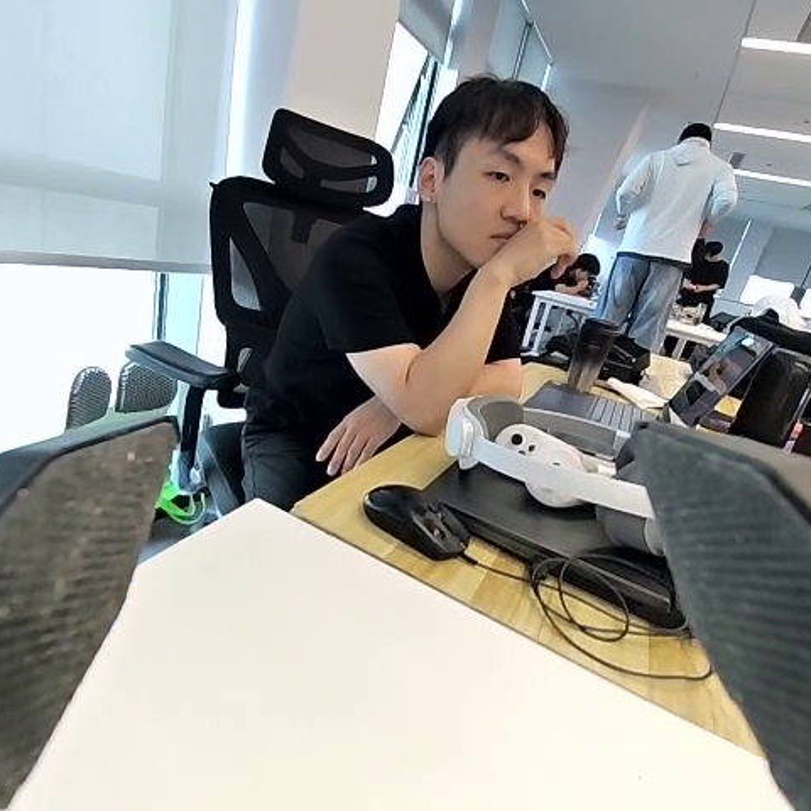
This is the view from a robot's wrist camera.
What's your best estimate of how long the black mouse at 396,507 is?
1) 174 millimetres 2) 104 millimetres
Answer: 2
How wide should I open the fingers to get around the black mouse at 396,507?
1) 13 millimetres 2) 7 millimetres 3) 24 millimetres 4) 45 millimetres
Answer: 4
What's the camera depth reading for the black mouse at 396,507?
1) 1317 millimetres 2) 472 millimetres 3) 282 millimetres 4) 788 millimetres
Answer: 2
